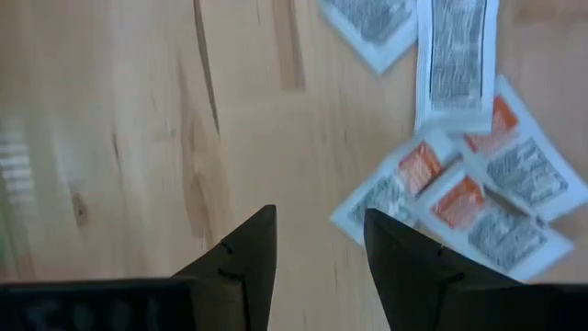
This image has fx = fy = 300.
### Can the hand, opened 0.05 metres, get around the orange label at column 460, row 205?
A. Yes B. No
A. Yes

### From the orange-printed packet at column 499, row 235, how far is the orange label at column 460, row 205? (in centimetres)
2.1 centimetres

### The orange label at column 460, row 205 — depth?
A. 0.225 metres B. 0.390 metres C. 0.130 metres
C. 0.130 metres

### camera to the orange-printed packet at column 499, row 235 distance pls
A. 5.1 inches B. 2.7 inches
A. 5.1 inches

